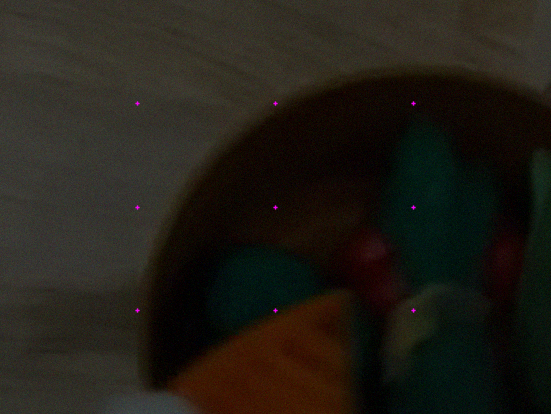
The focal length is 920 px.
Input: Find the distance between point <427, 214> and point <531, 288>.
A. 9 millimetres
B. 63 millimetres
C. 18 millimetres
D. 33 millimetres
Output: D. 33 millimetres
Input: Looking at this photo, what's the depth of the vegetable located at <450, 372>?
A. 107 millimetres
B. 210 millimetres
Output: B. 210 millimetres
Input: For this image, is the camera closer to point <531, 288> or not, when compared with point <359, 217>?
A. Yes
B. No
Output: A. Yes
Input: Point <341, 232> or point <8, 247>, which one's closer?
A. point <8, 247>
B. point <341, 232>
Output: B. point <341, 232>
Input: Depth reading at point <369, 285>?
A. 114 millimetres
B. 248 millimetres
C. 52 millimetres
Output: B. 248 millimetres
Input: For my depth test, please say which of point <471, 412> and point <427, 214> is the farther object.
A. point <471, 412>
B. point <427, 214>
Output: B. point <427, 214>
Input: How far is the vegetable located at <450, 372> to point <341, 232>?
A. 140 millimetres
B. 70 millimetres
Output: B. 70 millimetres
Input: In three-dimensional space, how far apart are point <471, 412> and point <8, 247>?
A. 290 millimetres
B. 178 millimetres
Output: B. 178 millimetres
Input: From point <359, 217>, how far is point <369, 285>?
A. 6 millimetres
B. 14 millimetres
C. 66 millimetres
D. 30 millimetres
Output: D. 30 millimetres
